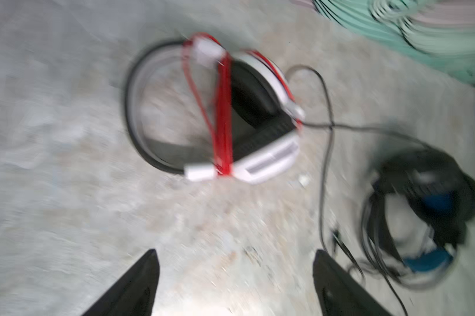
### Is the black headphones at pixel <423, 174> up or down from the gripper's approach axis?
down

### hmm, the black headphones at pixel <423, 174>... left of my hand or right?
right

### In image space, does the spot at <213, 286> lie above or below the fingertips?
below

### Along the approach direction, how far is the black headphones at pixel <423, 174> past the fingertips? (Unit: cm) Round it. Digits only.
19

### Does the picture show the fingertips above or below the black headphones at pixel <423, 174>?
below

